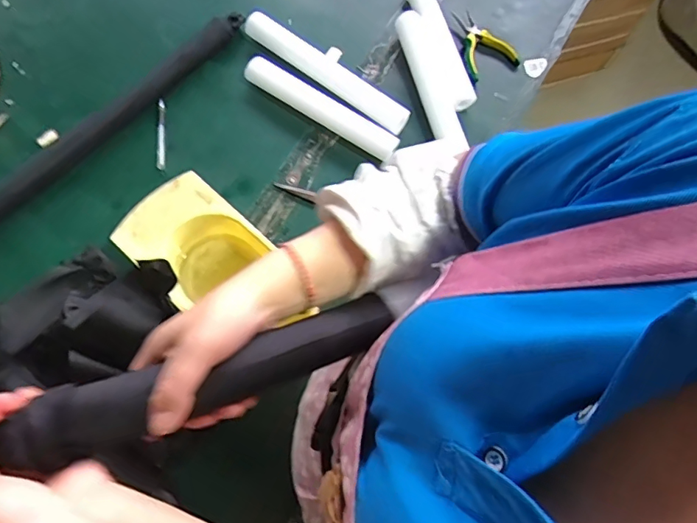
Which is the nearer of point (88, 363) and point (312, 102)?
point (88, 363)

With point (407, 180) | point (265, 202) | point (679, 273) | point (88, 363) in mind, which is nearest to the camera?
point (679, 273)

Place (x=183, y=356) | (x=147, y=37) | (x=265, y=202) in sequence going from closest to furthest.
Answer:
(x=183, y=356) < (x=265, y=202) < (x=147, y=37)

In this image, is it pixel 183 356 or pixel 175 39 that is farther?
pixel 175 39

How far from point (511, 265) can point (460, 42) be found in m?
0.74

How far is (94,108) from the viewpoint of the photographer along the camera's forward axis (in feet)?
2.72

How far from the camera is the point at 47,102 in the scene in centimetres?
83.8

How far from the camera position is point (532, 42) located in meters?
0.91

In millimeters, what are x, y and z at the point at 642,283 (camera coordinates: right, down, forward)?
(132, 10, 214)

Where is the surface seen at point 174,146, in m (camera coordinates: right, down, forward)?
(-0.291, -0.192, 0.800)

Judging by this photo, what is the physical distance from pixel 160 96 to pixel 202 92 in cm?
7.0

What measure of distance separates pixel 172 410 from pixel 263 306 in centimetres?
9.3

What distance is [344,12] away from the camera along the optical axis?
0.88 meters

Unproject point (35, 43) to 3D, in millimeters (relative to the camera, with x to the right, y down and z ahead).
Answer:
(-575, -400, 876)

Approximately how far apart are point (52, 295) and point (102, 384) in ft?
1.44

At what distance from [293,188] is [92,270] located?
325 mm

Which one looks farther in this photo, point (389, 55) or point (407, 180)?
point (389, 55)

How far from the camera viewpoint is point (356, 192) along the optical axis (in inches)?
15.20

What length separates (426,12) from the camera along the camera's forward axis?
34.63 inches

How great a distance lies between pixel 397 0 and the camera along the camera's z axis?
933 millimetres

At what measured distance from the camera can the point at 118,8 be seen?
89.3cm

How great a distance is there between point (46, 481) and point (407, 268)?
0.28m

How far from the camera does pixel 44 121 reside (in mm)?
826
